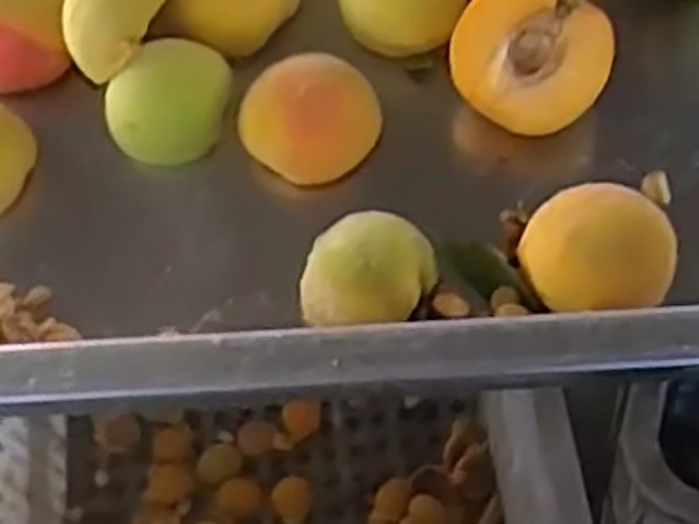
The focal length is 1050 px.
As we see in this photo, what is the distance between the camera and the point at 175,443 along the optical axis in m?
0.81

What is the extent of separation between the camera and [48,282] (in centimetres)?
43.3

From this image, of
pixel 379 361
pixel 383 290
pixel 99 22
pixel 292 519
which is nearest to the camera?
pixel 379 361

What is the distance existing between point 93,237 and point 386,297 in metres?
0.13

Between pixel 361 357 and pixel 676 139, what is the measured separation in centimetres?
17.6

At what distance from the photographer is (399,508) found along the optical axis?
2.480 ft

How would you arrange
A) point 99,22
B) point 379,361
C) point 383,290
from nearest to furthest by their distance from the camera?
point 379,361
point 383,290
point 99,22

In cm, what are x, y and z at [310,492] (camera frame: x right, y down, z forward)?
(-2.9, 17.0, 77.1)

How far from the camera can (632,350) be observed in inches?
13.37

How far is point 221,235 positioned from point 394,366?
11.9cm

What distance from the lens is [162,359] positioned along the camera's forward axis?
35.7cm

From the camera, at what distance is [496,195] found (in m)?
0.44

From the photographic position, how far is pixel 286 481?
777 mm

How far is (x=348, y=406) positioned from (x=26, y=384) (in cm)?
46.9

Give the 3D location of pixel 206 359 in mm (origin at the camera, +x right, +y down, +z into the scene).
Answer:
(-48, 33, 355)

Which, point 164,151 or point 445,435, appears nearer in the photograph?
point 164,151

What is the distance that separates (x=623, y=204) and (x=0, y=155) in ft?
0.83

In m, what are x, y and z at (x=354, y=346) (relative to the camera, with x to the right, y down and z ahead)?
(0.002, 0.028, 0.350)

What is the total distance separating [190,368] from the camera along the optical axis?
1.166 feet

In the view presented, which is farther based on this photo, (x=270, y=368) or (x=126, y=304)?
(x=126, y=304)

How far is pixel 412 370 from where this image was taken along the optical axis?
347mm

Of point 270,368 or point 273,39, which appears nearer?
point 270,368

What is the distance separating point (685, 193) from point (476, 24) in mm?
108
